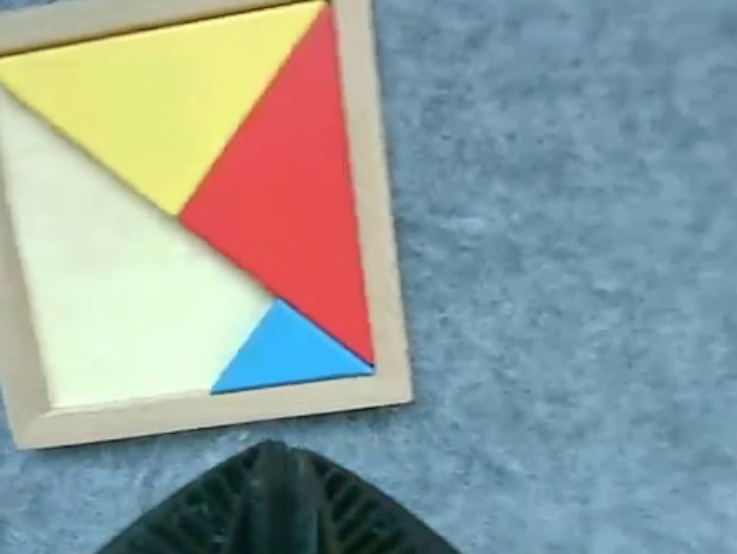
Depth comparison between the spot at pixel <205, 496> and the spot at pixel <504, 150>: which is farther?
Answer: spot at pixel <504, 150>
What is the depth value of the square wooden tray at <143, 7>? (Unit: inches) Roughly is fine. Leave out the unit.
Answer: 8
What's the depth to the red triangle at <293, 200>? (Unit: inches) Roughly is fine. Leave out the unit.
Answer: 8
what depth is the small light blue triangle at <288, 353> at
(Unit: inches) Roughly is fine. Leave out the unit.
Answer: 8
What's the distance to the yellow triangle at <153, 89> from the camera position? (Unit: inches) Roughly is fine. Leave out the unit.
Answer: 8
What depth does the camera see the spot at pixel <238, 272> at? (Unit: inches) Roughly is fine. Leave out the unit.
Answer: 9
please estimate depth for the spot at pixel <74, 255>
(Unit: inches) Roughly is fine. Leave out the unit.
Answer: 9
